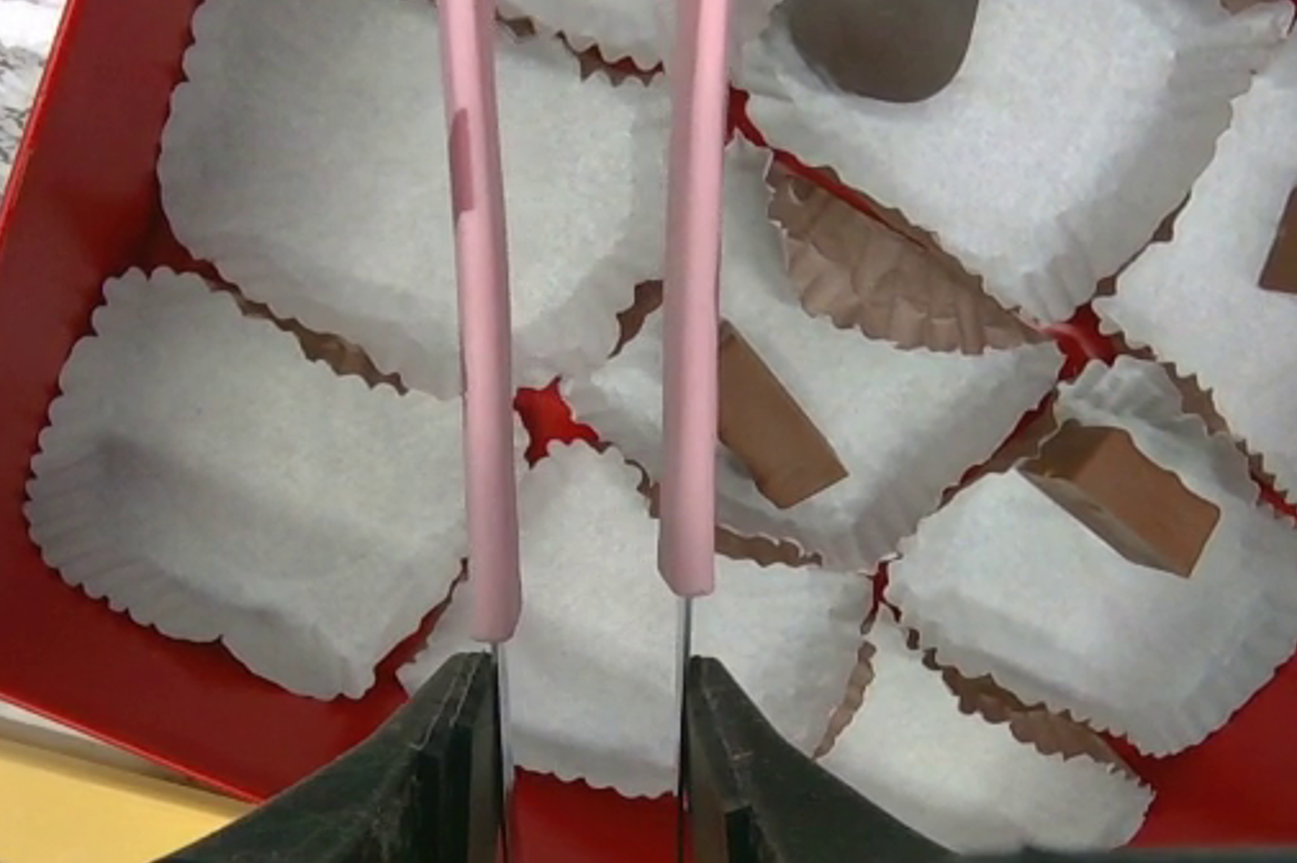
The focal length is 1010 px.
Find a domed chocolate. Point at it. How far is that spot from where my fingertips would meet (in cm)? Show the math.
Where the fingertips would meet: pixel (589, 678), depth ~ 14.9 cm
Domed chocolate: pixel (889, 6), depth ~ 16.6 cm
Ahead = object depth - fingertip depth = 16.6 - 14.9 = 1.7 cm
Right of the fingertips ~ 4.9 cm
Down from the fingertips ~ -10.9 cm
Total distance = sqrt(ahead**2 + right**2 + down**2) = sqrt(1.7**2 + 4.9**2 + (-10.9)**2) = 12.1 cm
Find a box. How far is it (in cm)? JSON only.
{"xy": [32, 309], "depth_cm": 15.6}
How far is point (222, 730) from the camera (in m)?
0.18
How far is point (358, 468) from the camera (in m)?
0.21
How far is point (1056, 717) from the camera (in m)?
0.21
